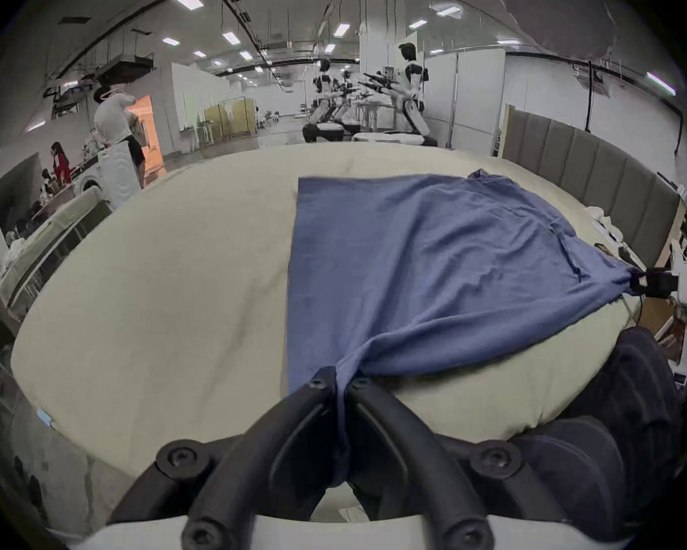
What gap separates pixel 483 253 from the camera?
24.9cm

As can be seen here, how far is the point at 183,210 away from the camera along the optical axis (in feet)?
1.263

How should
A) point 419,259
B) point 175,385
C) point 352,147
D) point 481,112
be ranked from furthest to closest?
point 481,112
point 352,147
point 419,259
point 175,385

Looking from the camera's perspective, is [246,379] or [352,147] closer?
[246,379]

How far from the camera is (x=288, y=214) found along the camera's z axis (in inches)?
12.98

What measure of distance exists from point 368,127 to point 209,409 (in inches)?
196.08

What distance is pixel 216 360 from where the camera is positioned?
0.495 feet

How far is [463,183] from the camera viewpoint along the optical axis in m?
0.430

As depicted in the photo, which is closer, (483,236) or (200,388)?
(200,388)

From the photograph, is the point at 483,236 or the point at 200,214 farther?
the point at 200,214

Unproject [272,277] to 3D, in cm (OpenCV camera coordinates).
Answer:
(-7.4, 0.3, 22.0)

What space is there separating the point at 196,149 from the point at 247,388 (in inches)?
296.03

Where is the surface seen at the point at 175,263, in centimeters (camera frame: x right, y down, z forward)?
(-23.0, -1.5, 24.4)

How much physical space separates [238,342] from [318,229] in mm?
179

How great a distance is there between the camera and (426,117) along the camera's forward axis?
3210 millimetres

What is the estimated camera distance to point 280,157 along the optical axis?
26.80 inches

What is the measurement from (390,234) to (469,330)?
161 millimetres

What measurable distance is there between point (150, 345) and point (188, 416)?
92mm

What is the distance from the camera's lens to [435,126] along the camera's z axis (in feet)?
9.962

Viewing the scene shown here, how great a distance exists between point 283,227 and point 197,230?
159 mm

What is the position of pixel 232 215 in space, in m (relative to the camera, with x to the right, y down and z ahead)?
(-0.192, -0.103, 0.340)

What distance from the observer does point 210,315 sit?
183mm

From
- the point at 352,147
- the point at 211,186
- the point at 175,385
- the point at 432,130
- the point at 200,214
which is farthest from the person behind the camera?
the point at 432,130
